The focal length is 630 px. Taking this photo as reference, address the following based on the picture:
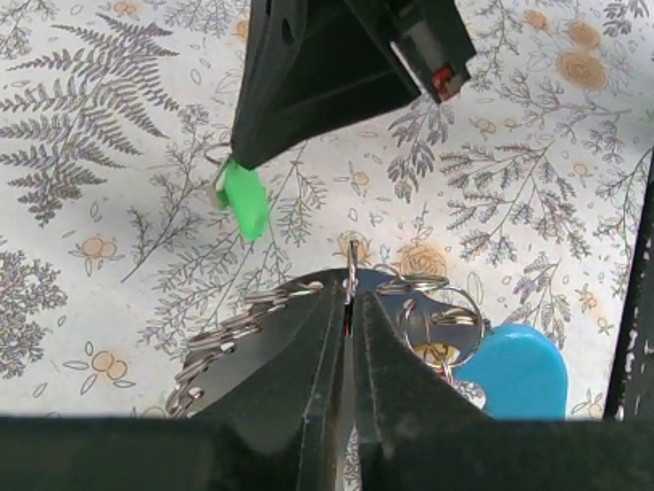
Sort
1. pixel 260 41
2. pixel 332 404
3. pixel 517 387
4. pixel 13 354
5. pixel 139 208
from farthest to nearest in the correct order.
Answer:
pixel 139 208, pixel 13 354, pixel 260 41, pixel 517 387, pixel 332 404

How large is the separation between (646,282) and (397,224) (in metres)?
0.151

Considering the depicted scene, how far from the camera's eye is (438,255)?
13.59 inches

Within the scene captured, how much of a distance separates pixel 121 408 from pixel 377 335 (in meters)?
0.203

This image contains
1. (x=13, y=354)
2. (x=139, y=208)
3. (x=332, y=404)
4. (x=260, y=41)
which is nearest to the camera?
(x=332, y=404)

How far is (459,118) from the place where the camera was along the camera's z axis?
40.0 centimetres

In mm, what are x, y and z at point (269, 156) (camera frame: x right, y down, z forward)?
(-23, -37, 261)

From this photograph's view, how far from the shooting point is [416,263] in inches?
13.42

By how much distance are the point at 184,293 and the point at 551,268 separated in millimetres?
202

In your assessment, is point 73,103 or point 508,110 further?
point 508,110

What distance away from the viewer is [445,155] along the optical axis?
0.383 metres

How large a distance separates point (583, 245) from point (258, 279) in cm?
19.3

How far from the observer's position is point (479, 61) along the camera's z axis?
0.430m

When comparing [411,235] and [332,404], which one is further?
[411,235]

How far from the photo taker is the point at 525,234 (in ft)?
1.187

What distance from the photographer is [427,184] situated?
0.369m

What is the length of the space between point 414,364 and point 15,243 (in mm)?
271

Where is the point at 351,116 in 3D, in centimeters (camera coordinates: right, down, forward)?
(1.0, -5.2, 25.0)

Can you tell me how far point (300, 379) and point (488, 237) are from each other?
0.925 ft

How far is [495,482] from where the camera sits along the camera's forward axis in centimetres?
3.2

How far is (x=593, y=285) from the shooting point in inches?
13.79

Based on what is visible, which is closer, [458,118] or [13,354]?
[13,354]

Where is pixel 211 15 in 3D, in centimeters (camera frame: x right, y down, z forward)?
(-7.6, -15.2, 41.2)
